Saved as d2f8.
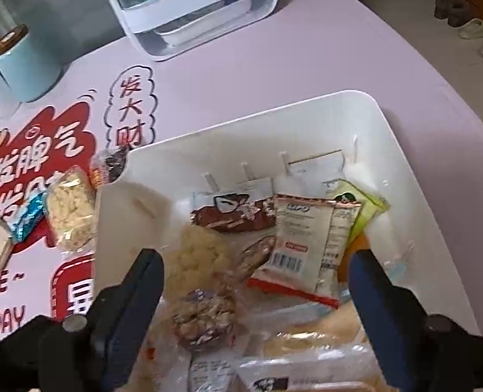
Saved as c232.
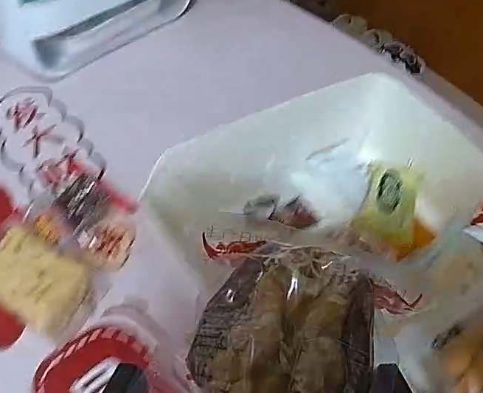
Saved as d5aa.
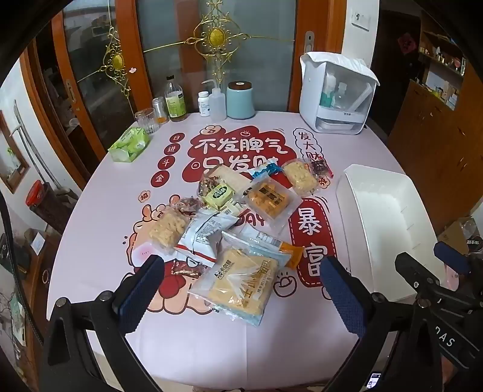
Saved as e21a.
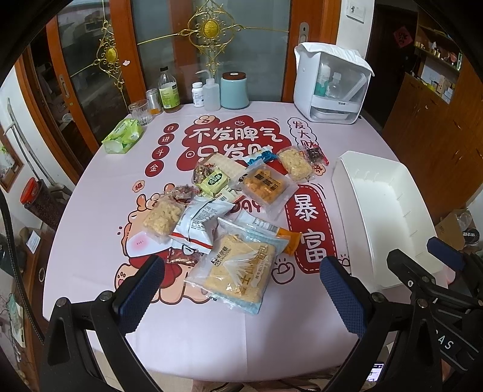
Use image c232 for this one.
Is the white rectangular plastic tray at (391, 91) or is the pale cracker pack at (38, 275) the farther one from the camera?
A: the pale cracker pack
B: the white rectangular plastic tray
B
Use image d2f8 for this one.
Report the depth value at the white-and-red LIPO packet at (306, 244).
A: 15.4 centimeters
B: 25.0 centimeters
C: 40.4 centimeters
B
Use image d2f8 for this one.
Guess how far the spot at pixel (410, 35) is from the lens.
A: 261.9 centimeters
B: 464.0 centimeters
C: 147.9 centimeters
C
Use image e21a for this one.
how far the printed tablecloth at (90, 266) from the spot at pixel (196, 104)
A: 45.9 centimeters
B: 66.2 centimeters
B
